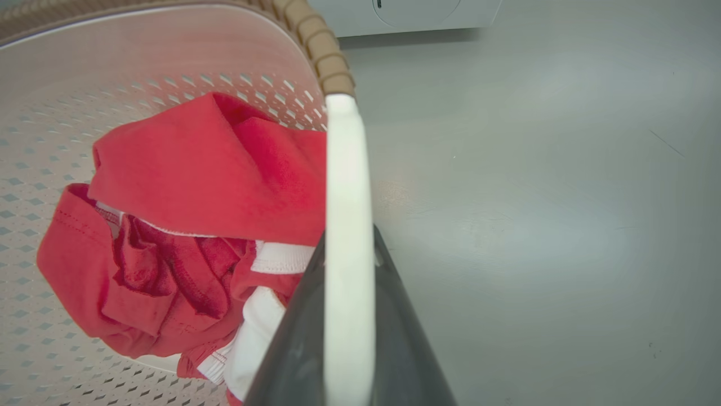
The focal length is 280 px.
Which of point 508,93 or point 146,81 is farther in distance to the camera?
point 508,93

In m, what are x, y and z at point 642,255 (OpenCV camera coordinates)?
(0.330, 0.035, 0.318)

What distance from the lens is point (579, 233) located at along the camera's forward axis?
33.8 cm

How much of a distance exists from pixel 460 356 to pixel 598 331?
0.16m

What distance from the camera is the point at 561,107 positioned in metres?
0.36

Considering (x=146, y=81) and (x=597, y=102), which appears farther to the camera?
(x=597, y=102)

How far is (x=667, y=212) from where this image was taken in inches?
12.41

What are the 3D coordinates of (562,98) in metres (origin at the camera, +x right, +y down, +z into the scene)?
(0.263, -0.166, 0.358)

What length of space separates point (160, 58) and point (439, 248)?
28.3 centimetres

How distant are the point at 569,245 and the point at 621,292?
2.99 inches

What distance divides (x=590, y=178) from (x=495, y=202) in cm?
12.9

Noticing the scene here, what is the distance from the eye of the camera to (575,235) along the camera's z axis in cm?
33.9

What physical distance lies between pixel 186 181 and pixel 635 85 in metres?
0.50

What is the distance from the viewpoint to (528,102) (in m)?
0.36

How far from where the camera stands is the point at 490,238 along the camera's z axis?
0.35 metres

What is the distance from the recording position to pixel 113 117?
0.20 metres

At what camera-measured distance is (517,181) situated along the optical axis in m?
0.35

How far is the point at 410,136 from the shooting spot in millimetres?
299

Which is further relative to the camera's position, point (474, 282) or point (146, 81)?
point (474, 282)

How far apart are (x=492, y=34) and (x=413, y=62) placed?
0.12 meters

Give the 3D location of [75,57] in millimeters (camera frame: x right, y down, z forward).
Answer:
(-173, -101, 158)
